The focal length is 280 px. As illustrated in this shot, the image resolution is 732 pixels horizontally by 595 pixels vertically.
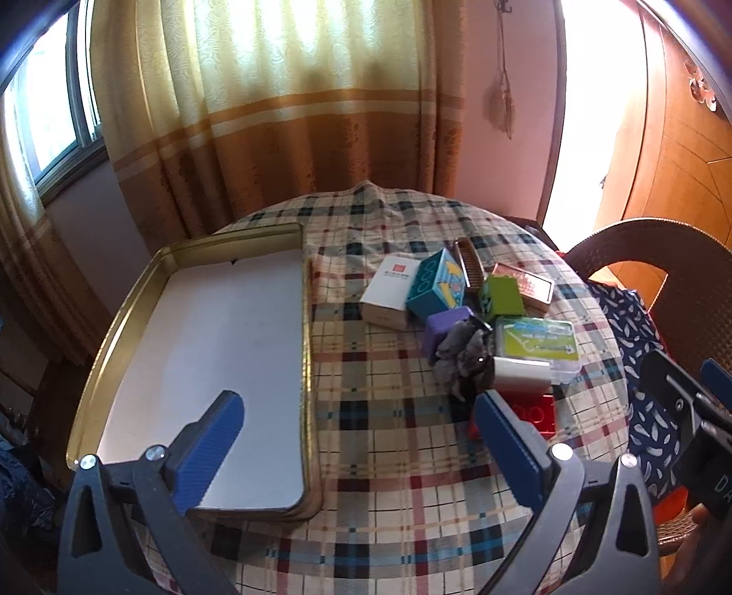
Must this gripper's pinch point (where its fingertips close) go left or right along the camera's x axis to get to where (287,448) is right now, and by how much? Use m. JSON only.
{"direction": "left", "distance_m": 0.047}

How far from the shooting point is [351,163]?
61.3 cm

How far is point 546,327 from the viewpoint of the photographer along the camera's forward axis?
0.20 meters

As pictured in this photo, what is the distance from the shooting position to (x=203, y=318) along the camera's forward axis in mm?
256

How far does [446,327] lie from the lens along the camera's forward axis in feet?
0.65

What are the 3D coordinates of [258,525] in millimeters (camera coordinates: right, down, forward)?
(-64, 136, 133)

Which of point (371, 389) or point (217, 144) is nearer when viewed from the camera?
point (371, 389)

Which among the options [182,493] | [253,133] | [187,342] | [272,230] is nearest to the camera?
[182,493]

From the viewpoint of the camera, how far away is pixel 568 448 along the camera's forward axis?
0.197 ft

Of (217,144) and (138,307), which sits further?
(217,144)

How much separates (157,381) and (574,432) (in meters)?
0.35

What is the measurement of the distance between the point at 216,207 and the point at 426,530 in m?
0.78

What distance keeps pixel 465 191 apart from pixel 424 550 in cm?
96.1

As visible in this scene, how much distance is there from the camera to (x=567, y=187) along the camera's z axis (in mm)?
880

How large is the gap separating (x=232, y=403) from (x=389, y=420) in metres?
0.12

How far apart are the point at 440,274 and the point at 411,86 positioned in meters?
0.57

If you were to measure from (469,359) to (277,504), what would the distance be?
15.0cm

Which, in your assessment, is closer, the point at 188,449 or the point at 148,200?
the point at 188,449

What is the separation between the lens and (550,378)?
16.0cm

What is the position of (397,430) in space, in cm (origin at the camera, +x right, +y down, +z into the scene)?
(2.8, 8.3, 18.4)

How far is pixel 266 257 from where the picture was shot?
317mm

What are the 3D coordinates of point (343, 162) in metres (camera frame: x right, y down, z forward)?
(-0.037, -0.371, 0.620)

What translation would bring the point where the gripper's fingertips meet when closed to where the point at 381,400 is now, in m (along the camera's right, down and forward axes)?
(0.018, 0.030, 0.072)

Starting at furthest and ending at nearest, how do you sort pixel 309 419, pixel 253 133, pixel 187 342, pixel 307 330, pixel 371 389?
pixel 253 133, pixel 187 342, pixel 371 389, pixel 307 330, pixel 309 419

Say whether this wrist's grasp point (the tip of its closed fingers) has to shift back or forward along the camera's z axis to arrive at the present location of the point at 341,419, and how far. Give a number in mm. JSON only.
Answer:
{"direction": "forward", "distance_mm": 63}

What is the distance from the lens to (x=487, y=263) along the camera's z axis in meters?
0.31

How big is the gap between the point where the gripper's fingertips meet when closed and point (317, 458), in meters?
0.07
